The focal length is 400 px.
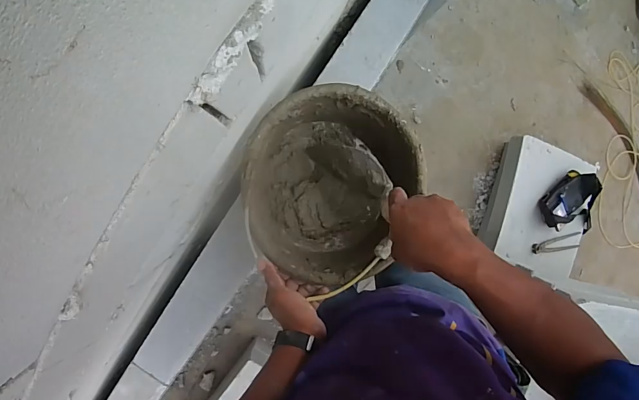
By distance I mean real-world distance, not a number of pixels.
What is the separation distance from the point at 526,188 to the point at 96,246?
1.317 meters

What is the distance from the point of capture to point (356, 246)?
0.633 meters

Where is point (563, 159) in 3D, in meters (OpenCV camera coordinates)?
(0.892, -0.134, 1.230)

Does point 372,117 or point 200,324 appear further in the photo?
point 200,324

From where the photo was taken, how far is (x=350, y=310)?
58.2 cm

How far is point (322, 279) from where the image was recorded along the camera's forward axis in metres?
0.566

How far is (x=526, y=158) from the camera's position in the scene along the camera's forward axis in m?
1.218

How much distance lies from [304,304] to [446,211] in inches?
9.11

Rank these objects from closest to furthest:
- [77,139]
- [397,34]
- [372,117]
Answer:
[77,139] → [372,117] → [397,34]

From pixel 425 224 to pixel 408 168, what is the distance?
0.636 ft

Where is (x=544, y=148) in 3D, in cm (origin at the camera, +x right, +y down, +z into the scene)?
(79.4, -16.5, 121.2)

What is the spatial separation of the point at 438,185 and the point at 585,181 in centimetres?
56.7

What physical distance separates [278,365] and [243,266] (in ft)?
0.947

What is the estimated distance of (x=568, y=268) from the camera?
1.293m

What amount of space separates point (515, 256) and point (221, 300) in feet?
3.326

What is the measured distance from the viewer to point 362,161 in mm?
574

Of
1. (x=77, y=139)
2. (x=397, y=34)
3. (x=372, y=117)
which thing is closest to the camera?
(x=77, y=139)

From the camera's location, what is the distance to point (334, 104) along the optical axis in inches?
23.02

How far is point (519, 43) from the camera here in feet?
4.555

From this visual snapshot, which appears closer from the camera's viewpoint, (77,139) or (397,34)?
(77,139)

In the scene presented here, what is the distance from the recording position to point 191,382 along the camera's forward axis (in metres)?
1.424

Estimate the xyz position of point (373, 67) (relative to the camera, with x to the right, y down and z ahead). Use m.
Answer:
(0.112, -0.260, 0.749)
